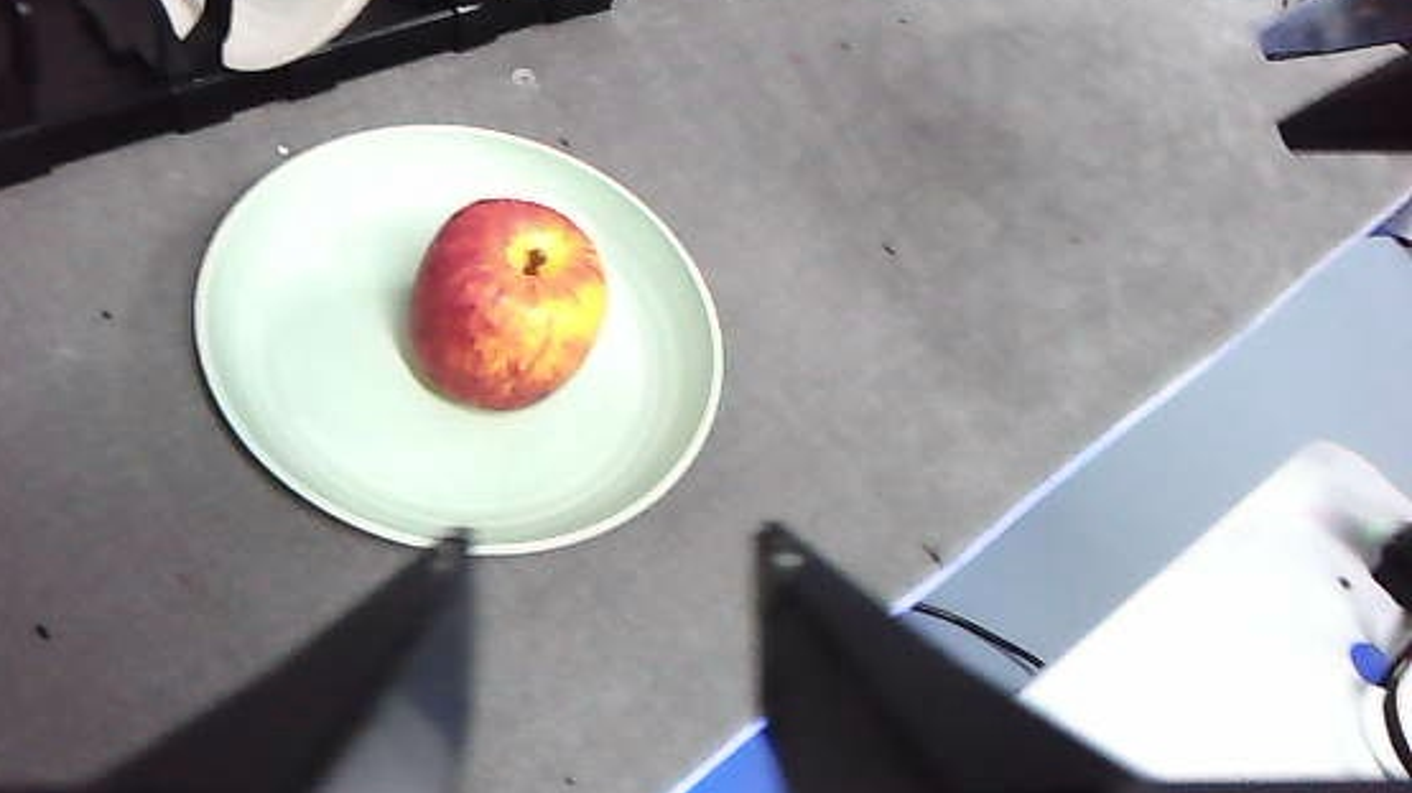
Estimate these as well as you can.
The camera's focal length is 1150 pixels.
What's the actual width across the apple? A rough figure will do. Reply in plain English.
A grasp on the apple requires a jaw opening of about 7 cm.

